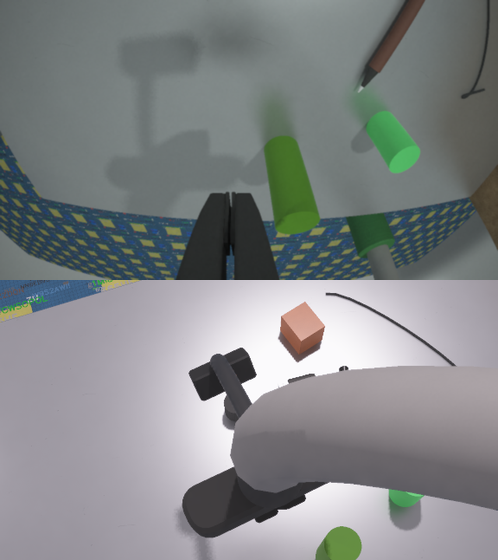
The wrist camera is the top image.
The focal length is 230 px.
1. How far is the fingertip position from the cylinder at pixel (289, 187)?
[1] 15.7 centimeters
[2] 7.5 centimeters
2
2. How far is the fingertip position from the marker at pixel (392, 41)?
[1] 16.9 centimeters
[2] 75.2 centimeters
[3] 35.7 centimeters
1
